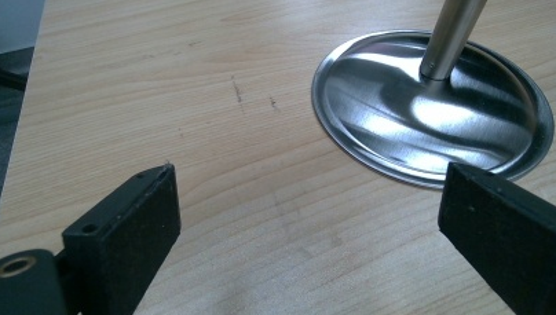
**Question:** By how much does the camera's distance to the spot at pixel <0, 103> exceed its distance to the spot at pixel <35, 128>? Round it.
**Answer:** 91cm

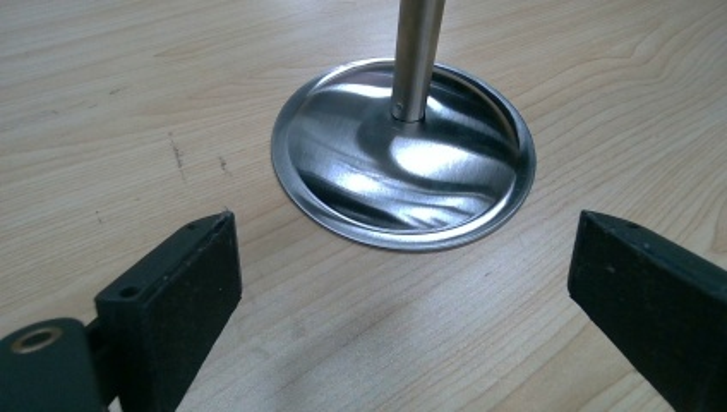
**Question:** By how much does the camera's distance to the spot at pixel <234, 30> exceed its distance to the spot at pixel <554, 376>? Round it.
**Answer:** 13cm

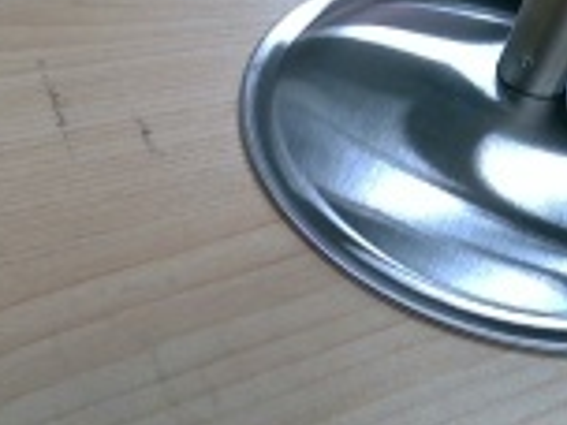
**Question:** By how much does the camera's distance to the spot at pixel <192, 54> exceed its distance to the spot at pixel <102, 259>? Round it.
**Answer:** 5cm

